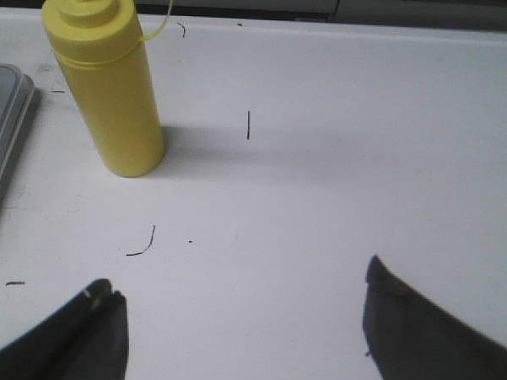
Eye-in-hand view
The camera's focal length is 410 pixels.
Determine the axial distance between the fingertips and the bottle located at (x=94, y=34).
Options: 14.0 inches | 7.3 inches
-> 7.3 inches
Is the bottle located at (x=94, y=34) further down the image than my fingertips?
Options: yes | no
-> no
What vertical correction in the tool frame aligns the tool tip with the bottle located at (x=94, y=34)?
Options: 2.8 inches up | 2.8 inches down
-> 2.8 inches up
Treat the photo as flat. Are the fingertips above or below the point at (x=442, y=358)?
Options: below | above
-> above
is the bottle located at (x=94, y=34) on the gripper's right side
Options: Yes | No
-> No
